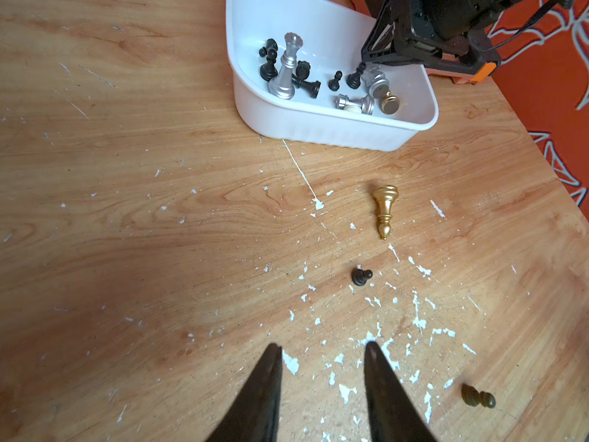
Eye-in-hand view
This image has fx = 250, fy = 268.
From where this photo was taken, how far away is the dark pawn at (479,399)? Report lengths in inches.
9 inches
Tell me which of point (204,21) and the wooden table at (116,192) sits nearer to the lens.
The wooden table at (116,192)
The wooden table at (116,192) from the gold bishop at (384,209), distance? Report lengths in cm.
25 centimetres
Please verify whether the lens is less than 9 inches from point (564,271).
No
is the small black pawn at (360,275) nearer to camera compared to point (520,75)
Yes
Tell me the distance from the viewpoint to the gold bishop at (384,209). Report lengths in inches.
11 inches
